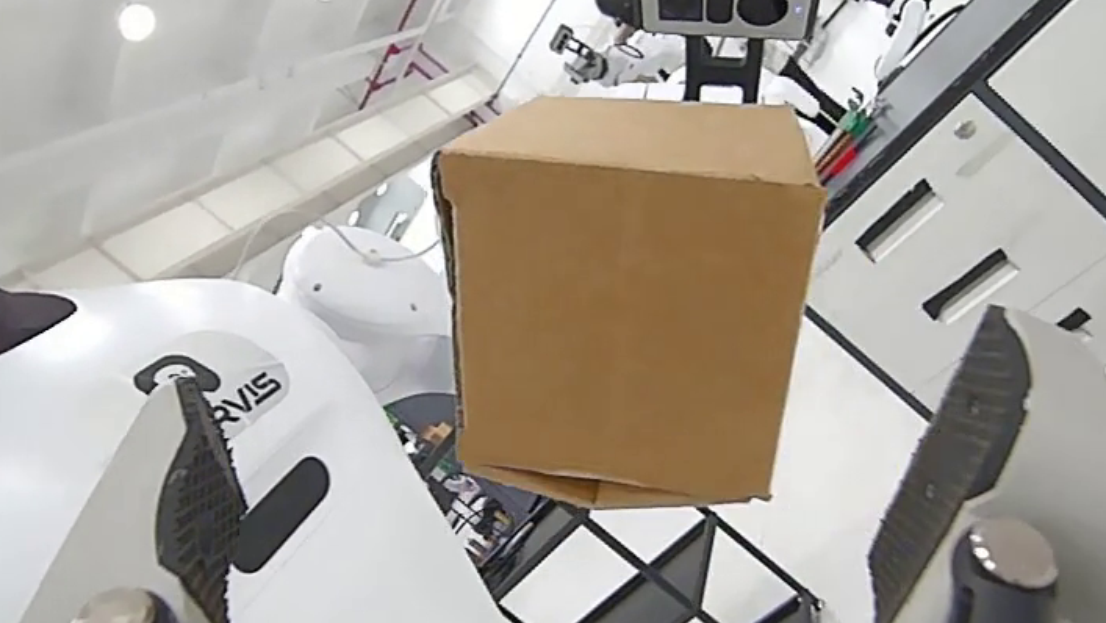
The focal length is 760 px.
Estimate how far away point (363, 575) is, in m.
0.385
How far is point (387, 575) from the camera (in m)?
0.397
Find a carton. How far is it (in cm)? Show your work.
Location: (626, 298)
Opposite edges: (452, 302), (804, 302)
Size in the image = 804 − 452 = 352 px
Physical size ≈ 7.7 cm
Depth = focal length × physical size / size in the image = 760 × 7.7 / 352 = 16.6 cm
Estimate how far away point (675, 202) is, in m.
0.151
